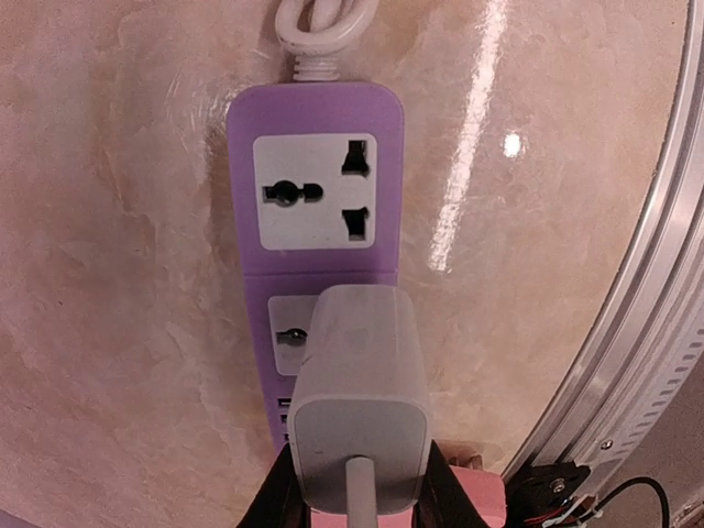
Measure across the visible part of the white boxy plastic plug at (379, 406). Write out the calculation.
Physical span ≈ 2.5 cm
Edge pixels: (290, 406), (428, 406)
Apparent span = 428 - 290 = 138 px
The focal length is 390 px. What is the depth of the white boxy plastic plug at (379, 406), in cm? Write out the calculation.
Distance = focal length * physical span / apparent span = 390 * 2.5 / 138 = 7.1 cm
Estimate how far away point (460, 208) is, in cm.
14.4
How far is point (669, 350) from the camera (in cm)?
19.0
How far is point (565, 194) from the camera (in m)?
0.14
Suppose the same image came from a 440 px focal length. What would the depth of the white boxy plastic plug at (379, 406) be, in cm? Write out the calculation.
Distance = focal length * physical span / apparent span = 440 * 2.5 / 138 = 8.0 cm
